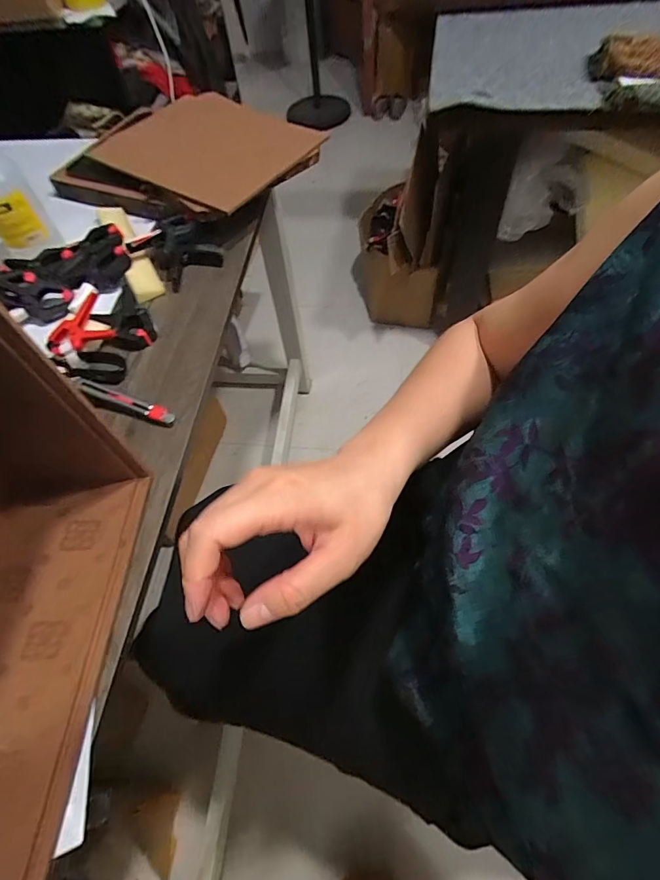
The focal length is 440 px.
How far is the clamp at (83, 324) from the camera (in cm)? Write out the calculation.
Edge pixels: (49, 353), (110, 324)
True span parallel to the image plane ≈ 8.5 cm
Apparent span = √((110 − 49)² + (353 − 324)²) = 68 px
Depth = focal length × true span / apparent span = 440 × 8.5 / 68 = 55.0 cm
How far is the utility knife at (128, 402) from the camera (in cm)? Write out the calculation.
Edge pixels: (75, 386), (174, 422)
True span parallel to the image plane ≈ 12.1 cm
Apparent span = √((174 − 75)² + (422 − 386)²) = 105 px
Depth = focal length × true span / apparent span = 440 × 12.1 / 105 = 50.7 cm
